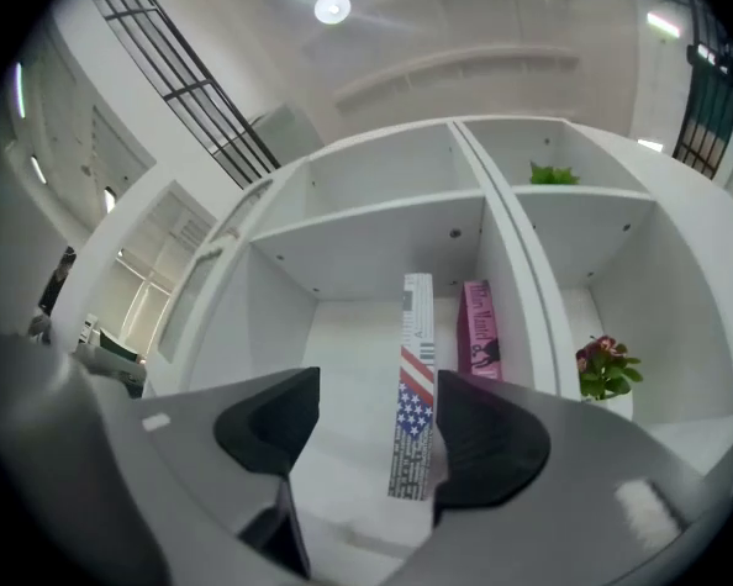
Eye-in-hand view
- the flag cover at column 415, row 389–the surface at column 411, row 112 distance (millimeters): 4125
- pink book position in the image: column 480, row 331
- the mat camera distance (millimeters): no mat visible
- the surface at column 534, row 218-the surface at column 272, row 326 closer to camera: surface at column 534, row 218
